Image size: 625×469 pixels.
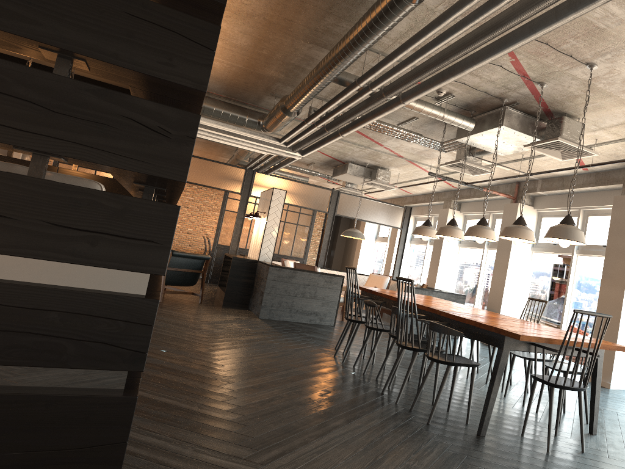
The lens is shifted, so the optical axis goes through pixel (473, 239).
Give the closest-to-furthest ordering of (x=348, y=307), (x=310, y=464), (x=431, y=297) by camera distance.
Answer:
(x=310, y=464) → (x=348, y=307) → (x=431, y=297)

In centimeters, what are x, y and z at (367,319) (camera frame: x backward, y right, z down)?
(-529, -110, 83)

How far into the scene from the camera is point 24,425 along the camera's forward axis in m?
1.84

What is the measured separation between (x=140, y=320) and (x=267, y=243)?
7168 millimetres

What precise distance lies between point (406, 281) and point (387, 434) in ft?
4.38

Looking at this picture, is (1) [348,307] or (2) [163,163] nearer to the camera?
(2) [163,163]

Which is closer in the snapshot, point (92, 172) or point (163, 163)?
point (163, 163)

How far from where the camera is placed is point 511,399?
16.8 ft

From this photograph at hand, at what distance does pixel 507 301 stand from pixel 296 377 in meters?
5.27

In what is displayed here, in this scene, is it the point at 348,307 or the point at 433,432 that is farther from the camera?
the point at 348,307

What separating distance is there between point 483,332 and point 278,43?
3527mm

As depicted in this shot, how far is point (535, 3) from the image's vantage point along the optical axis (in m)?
2.89

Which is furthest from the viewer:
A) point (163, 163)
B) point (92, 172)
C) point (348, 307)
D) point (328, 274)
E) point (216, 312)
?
point (92, 172)

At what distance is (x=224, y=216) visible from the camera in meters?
12.1

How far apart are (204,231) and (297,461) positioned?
14.5 metres

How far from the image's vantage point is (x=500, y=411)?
4529 millimetres

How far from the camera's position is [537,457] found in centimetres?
345

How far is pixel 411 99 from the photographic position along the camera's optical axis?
4.83 meters

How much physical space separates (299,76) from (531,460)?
486 centimetres

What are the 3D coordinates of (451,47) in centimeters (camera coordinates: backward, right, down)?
(-371, -17, -140)

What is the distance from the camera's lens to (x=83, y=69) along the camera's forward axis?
2090 millimetres

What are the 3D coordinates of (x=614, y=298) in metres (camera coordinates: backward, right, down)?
(-7.02, 1.96, 0.81)

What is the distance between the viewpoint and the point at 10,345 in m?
1.81
